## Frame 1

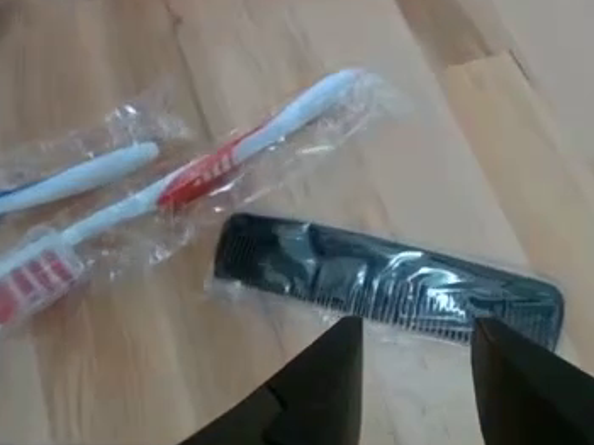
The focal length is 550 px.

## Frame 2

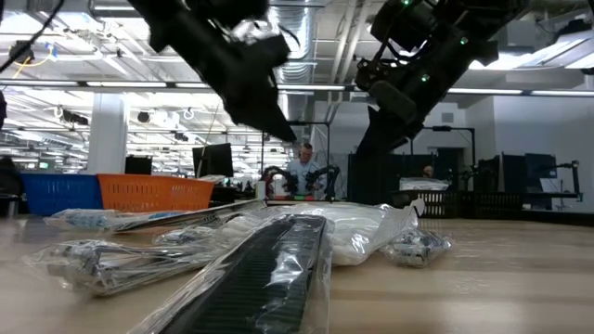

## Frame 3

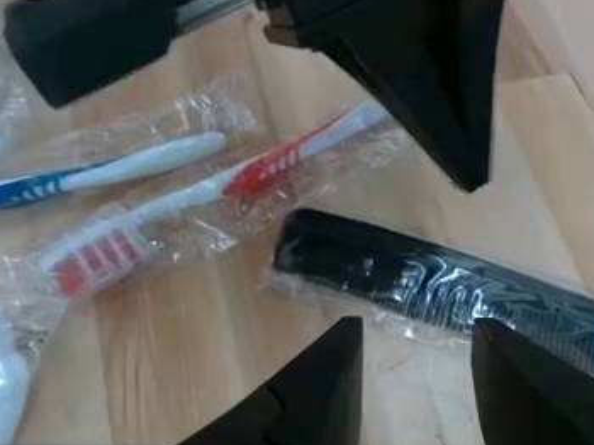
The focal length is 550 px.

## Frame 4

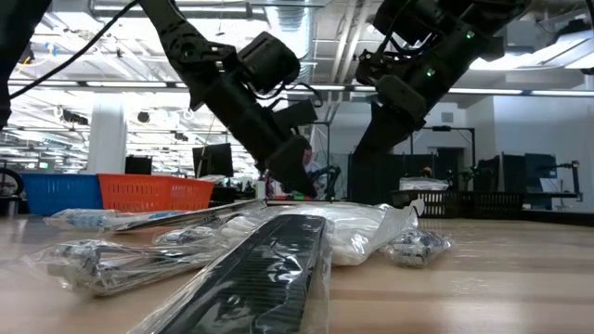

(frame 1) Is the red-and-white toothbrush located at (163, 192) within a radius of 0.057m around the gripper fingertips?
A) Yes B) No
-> B
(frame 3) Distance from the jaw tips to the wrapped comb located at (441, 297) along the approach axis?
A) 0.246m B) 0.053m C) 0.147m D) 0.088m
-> D
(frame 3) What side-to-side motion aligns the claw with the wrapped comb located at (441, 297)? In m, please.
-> Right 0.017m.
